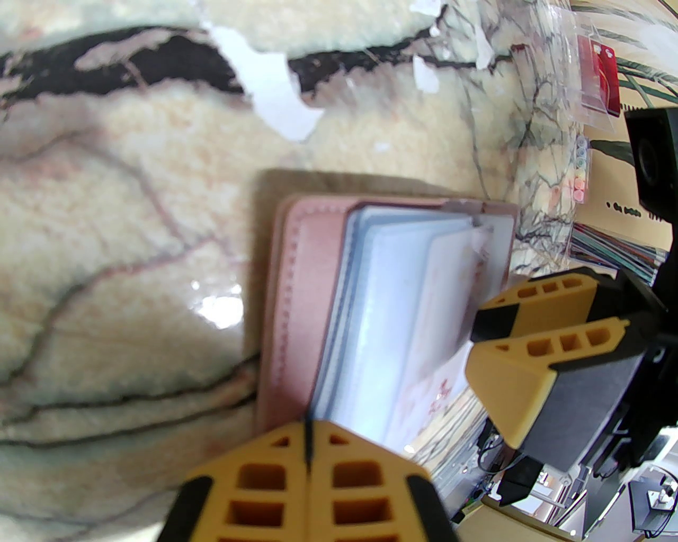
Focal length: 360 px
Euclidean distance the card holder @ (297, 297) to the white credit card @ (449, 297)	6.6 centimeters
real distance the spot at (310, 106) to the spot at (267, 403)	6.7 centimeters
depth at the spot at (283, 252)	6.8 centimeters
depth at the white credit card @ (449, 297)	11.4 centimeters
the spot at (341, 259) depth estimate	7.6 centimeters
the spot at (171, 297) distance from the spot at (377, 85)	6.9 centimeters
